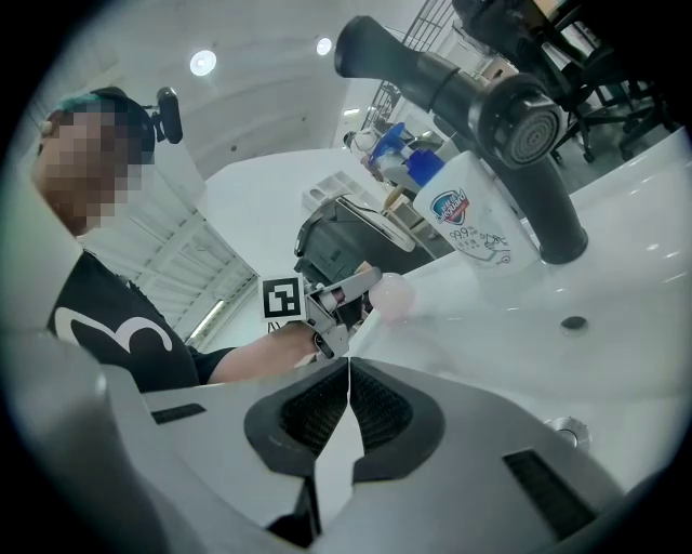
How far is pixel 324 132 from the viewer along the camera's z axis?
216.68 inches

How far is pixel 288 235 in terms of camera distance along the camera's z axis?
2294mm

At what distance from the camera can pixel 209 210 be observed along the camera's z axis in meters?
1.402

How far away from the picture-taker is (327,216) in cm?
116.2

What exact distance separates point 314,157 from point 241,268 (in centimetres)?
288.9

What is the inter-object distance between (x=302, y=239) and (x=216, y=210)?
117.4cm

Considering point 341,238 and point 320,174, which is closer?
point 341,238

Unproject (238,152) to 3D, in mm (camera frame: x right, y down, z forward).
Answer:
(-3336, -3798, 3656)

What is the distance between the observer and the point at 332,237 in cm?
118.9

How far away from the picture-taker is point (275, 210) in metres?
2.318

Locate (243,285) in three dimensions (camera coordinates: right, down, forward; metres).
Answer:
(-2.732, 0.198, 3.829)

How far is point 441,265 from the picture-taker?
0.245 metres

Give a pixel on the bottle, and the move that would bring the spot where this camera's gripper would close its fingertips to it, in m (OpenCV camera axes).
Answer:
(467, 214), offset (0.101, -0.103, 0.002)

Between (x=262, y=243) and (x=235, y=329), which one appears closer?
(x=262, y=243)

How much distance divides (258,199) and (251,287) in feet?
8.016

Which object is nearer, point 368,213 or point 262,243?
point 368,213

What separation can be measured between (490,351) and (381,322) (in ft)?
0.711

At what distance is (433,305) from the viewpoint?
20.7 centimetres
